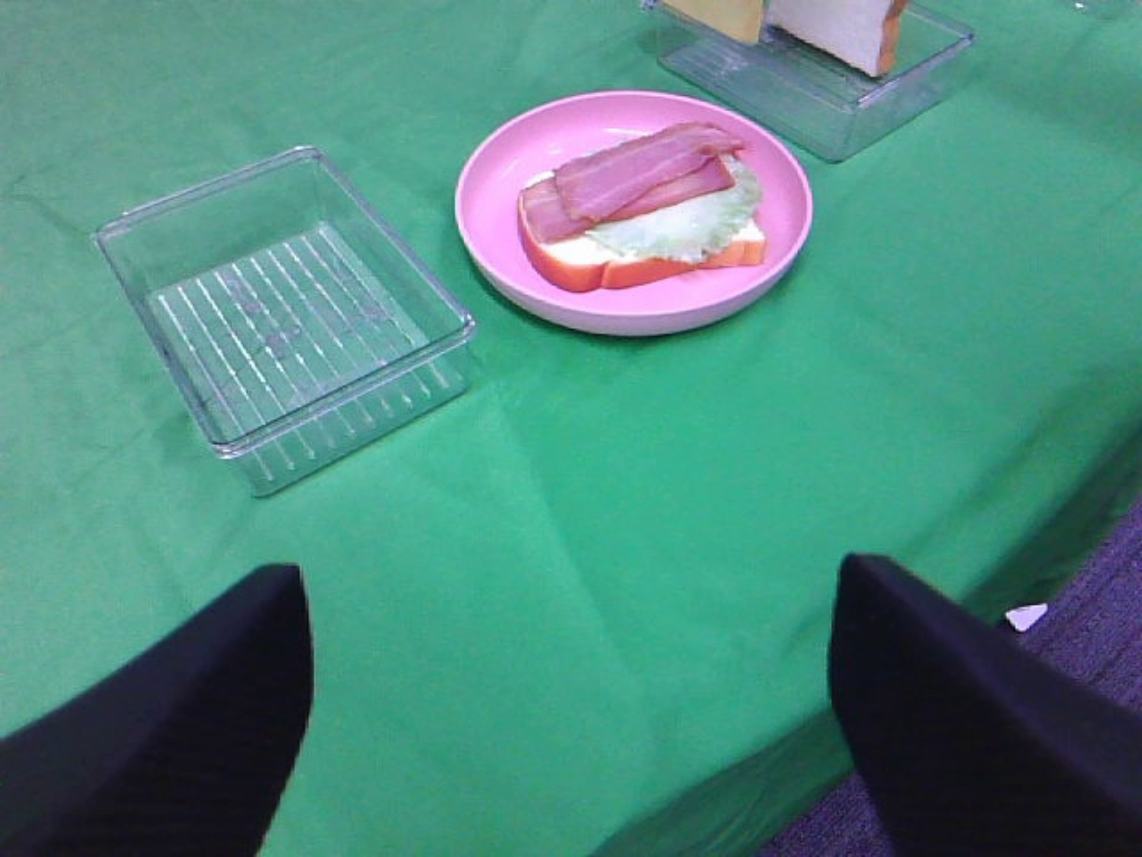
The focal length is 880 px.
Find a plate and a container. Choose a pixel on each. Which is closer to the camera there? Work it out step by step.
Plate: pixel (573, 125), depth ≈ 58.5 cm
Container: pixel (307, 338), depth ≈ 49.4 cm
Comparison: 49.4 < 58.5
Closer to the camera: container
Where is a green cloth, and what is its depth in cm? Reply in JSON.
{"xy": [568, 579], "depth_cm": 39.5}
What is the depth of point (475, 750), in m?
0.348
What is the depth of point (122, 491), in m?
0.429
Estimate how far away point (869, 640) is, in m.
0.108
